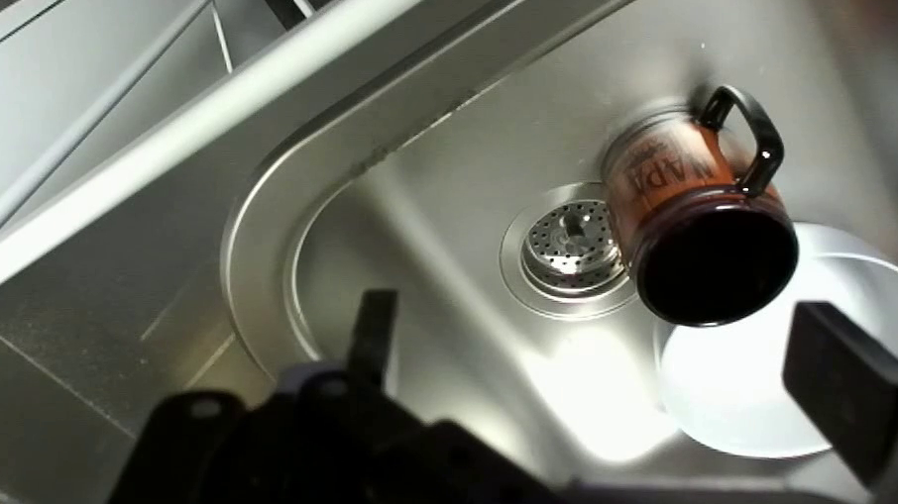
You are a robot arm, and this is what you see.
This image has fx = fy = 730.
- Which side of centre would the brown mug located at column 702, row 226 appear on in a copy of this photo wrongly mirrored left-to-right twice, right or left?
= right
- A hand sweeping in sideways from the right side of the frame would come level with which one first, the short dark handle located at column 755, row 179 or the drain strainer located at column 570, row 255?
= the short dark handle
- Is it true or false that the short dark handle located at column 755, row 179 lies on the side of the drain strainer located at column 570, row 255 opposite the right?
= false
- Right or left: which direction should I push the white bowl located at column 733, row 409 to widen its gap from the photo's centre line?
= right
